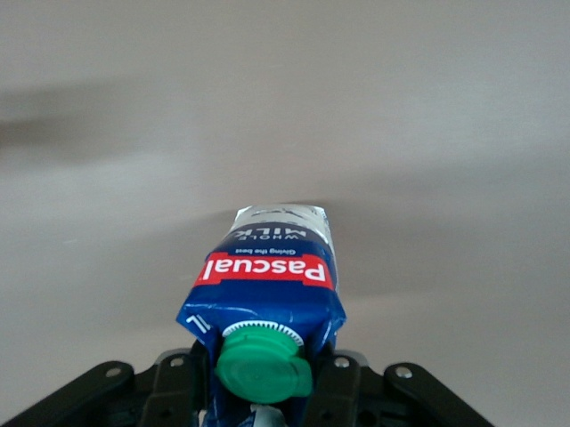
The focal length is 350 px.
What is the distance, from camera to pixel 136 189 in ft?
1.15

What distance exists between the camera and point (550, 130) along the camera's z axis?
1.172ft

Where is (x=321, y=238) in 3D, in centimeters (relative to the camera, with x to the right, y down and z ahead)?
(1.8, 1.1, 18.2)

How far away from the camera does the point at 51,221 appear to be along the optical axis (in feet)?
1.16

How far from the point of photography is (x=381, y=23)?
33.9cm

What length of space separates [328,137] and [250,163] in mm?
83

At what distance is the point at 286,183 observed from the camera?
0.35 m

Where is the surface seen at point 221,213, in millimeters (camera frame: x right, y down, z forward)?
(-69, -4, 357)

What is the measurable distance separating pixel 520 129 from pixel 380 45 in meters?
0.17

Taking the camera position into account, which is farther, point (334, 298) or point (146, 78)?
point (146, 78)

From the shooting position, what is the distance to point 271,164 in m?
0.35

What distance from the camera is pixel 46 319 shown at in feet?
1.20

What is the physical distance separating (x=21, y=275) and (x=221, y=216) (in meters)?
0.22

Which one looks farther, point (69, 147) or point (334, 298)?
point (69, 147)

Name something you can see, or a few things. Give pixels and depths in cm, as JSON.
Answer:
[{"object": "milk", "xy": [267, 286], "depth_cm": 12.6}]

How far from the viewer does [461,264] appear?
0.37m

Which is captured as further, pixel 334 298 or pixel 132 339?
pixel 132 339

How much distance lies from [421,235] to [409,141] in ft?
0.33
